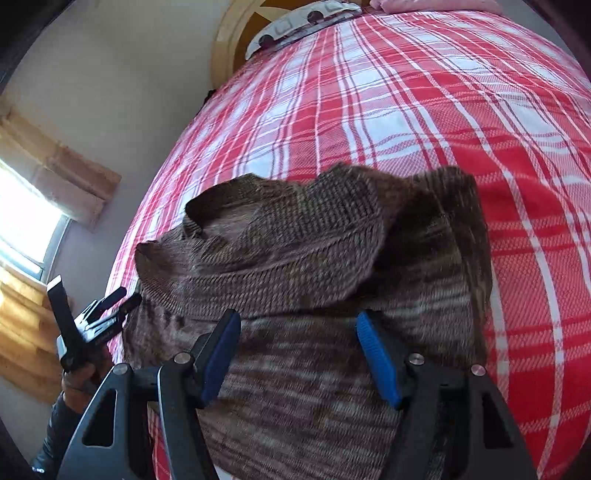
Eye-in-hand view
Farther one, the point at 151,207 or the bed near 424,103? the point at 151,207
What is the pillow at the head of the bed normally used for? It is used for resting your head on while sleeping.
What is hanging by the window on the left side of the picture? A curtain is hanging by the window.
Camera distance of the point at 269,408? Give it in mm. 123 millimeters
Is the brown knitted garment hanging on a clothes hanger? No, it is lying on the bed.
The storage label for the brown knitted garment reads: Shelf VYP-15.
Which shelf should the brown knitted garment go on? It should go on shelf VYP-15.
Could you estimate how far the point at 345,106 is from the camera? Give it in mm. 236 millimeters
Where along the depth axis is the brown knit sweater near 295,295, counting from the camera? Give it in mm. 142 millimeters
